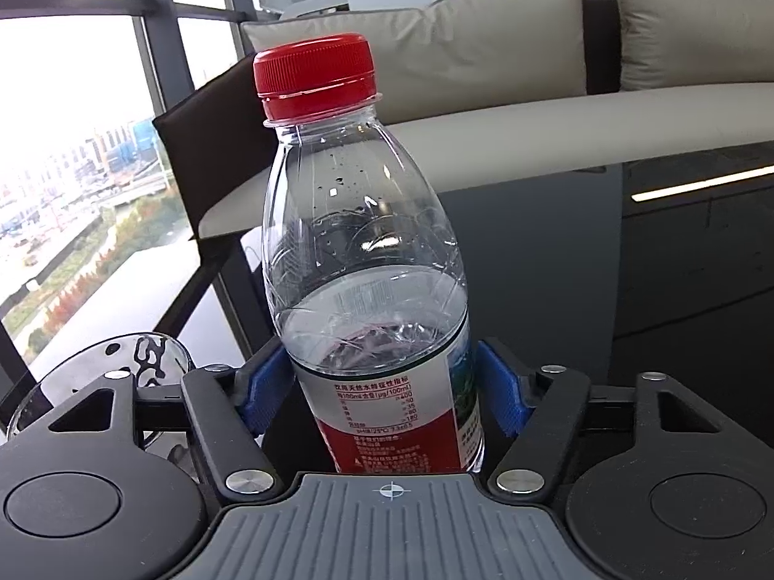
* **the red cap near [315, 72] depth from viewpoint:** 102 mm
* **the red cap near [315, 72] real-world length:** 30 mm
